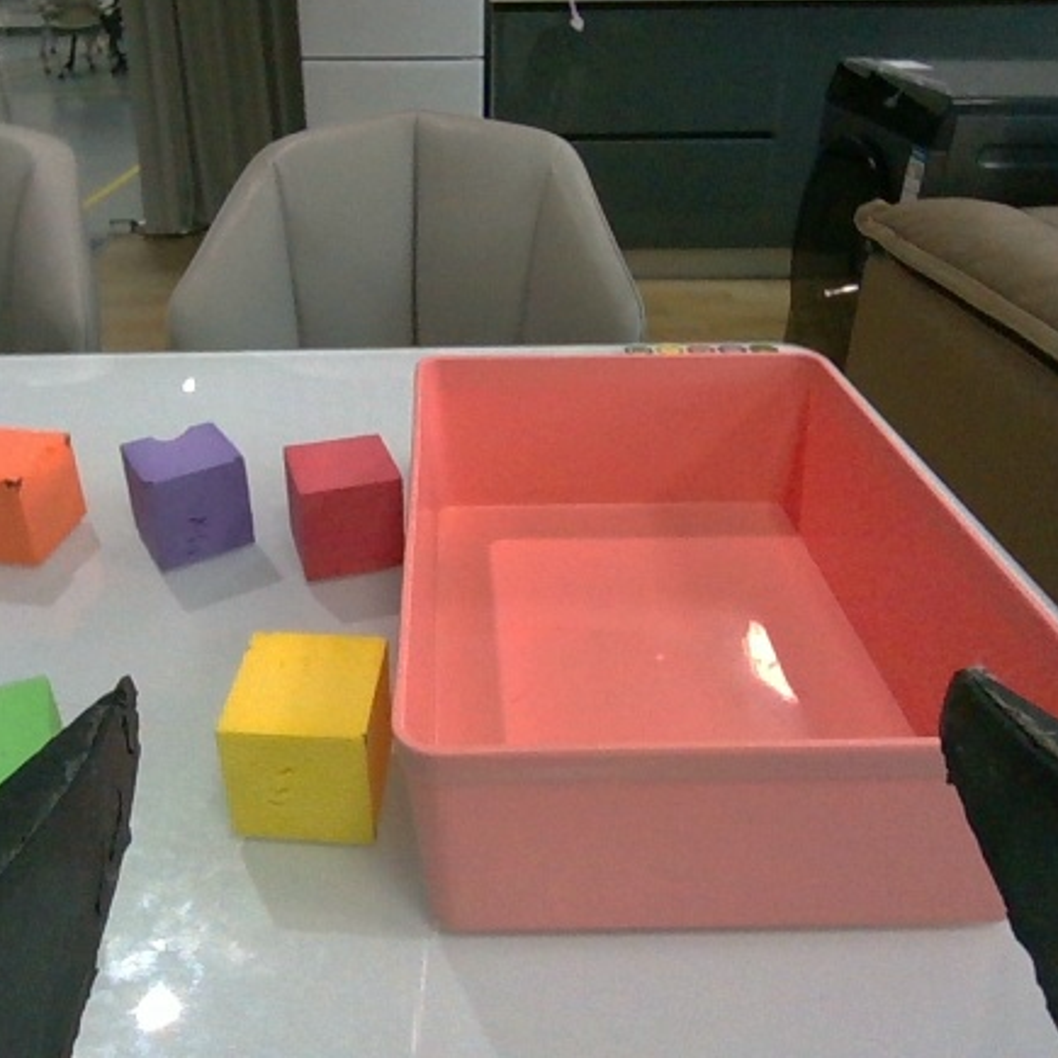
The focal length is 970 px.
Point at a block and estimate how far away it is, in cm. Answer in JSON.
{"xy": [305, 735], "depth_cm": 37.2}
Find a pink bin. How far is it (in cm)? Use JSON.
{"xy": [699, 601], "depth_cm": 54.4}
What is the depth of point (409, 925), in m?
0.373
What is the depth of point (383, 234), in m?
1.057
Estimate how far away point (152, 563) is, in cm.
59.2
